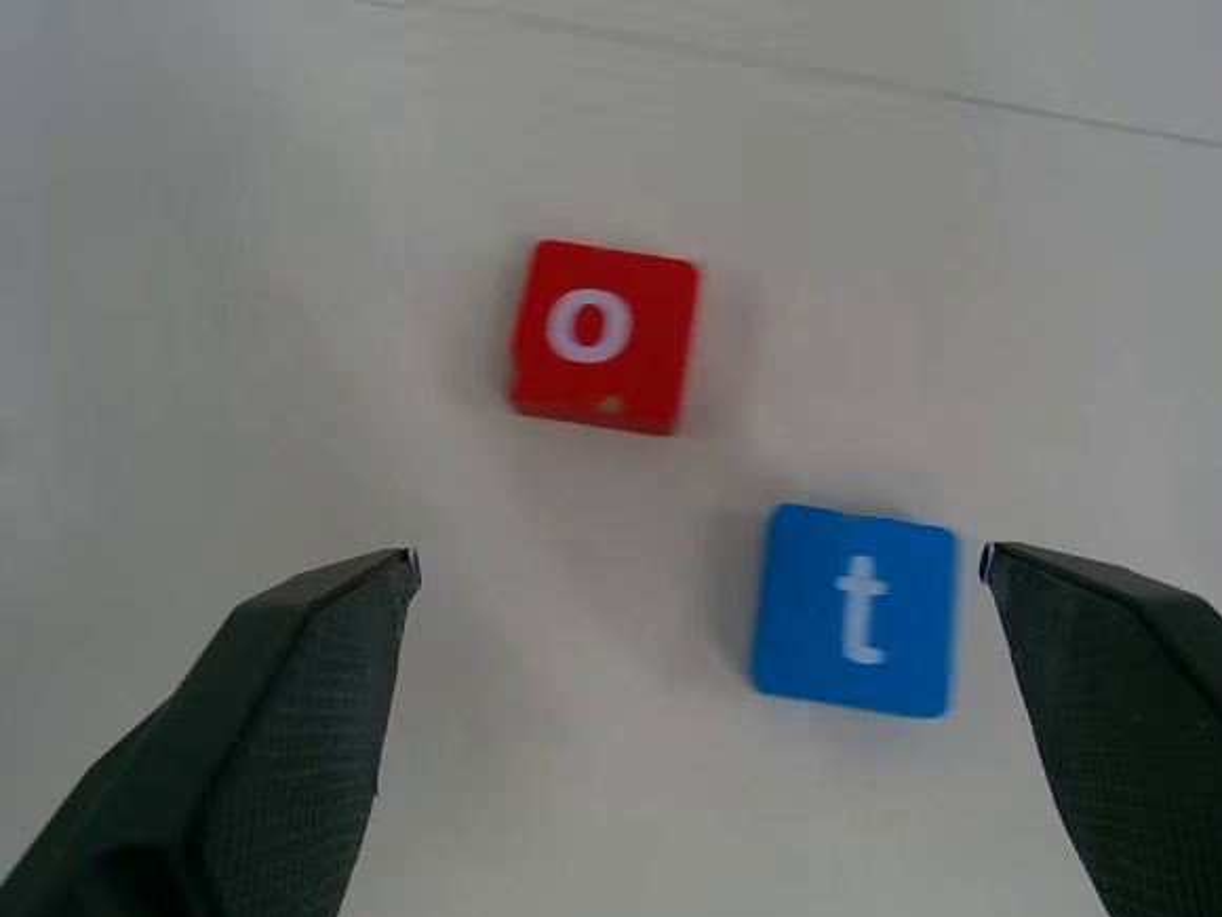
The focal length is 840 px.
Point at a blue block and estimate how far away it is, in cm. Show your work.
Location: (858, 589)
Edge pixels: (847, 705), (870, 517)
Size in the image = √((870 − 847)² + (705 − 517)²) = 189 px
True size ≈ 3.6 cm
Distance = focal length × true size / size in the image = 840 × 3.6 / 189 = 16.0 cm
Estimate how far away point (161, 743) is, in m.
0.061
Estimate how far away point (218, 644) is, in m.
0.071
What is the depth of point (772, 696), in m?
0.171
